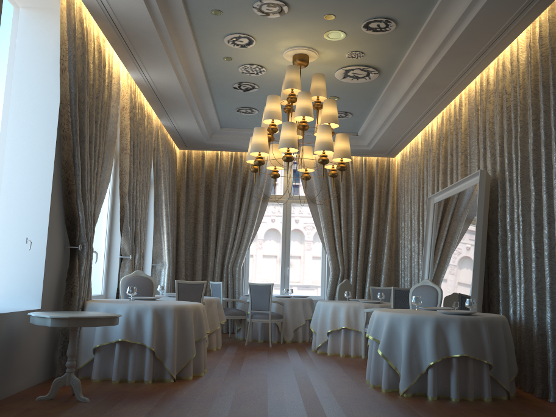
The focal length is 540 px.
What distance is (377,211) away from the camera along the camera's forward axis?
40.1ft

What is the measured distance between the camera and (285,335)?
1023 cm

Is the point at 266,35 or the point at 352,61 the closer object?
the point at 266,35

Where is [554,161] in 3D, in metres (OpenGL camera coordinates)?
(2.88, 0.48, -5.61)

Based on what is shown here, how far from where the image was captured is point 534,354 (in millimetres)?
5754

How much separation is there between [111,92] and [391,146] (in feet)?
20.4

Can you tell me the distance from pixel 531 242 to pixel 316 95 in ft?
10.9

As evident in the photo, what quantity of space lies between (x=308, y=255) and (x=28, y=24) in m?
14.0

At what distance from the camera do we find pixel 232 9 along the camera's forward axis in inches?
254

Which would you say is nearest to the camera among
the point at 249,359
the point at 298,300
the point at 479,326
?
the point at 479,326

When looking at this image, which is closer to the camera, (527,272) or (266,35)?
(527,272)

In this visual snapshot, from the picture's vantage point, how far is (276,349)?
9.20 meters

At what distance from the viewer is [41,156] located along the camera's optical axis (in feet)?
19.1

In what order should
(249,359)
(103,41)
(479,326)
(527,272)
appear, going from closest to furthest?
(479,326), (527,272), (103,41), (249,359)

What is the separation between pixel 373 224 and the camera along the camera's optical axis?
39.9ft

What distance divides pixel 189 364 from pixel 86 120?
119 inches

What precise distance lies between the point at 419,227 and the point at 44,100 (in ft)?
23.9

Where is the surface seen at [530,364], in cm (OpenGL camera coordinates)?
(281, -173, -599)

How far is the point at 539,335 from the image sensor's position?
5.75m

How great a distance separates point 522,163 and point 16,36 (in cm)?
593

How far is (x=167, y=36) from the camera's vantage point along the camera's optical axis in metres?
6.78

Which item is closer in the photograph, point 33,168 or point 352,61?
point 33,168

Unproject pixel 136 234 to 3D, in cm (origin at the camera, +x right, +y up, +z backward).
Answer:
(-226, -41, -865)
